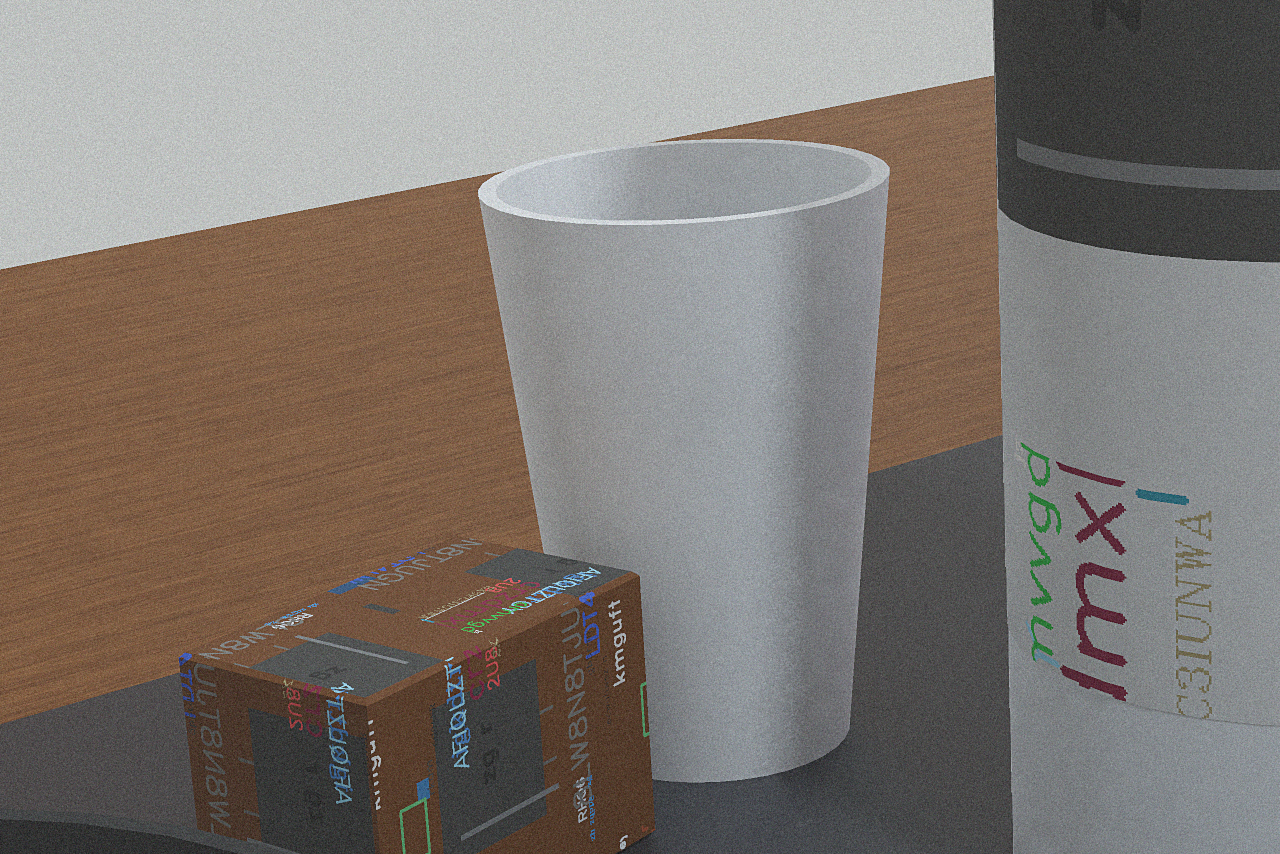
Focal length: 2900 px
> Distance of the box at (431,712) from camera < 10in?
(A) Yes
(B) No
B
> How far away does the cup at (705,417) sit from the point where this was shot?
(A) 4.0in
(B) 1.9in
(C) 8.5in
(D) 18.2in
D
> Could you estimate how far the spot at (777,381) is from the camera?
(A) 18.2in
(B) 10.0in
A
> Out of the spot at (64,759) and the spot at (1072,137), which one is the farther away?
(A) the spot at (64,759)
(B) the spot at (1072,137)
A
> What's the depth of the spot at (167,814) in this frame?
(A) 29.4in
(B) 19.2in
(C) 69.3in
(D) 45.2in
B
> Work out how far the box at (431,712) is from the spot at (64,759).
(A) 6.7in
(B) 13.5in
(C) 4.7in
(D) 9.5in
C
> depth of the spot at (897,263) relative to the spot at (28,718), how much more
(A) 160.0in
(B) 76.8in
A
